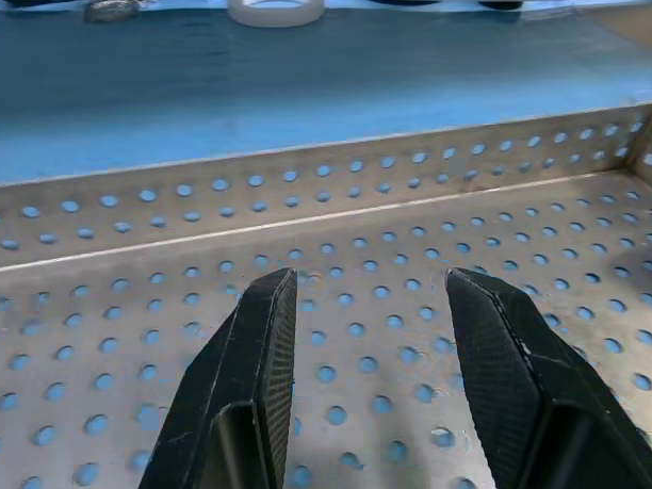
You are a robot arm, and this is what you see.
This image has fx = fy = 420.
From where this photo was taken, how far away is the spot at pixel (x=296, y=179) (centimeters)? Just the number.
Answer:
18.9
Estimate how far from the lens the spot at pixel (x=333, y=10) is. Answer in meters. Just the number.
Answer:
0.422
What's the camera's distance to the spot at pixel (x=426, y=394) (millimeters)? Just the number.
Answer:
141
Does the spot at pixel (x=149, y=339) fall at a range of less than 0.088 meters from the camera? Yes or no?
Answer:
no
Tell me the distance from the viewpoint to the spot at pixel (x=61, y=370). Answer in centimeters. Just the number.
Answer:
14.4
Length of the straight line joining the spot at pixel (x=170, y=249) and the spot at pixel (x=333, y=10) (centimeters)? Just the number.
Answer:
34.6
